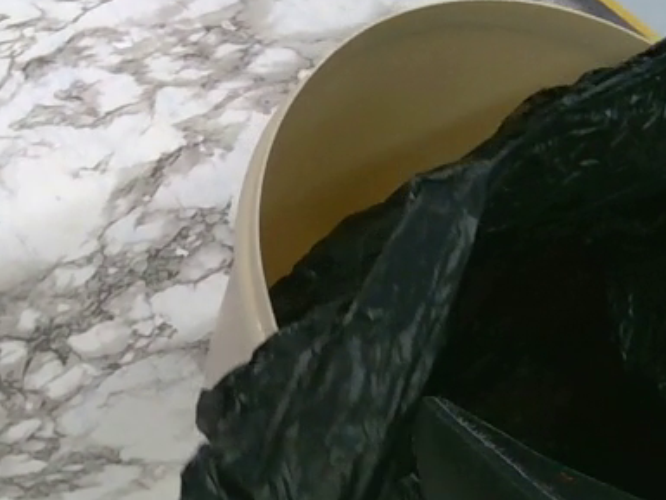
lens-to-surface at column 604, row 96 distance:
25.0 cm
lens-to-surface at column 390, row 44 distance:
31.5 cm
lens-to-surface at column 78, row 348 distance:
45.8 cm
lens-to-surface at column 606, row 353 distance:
29.8 cm
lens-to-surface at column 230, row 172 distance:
54.8 cm
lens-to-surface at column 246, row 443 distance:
14.1 cm
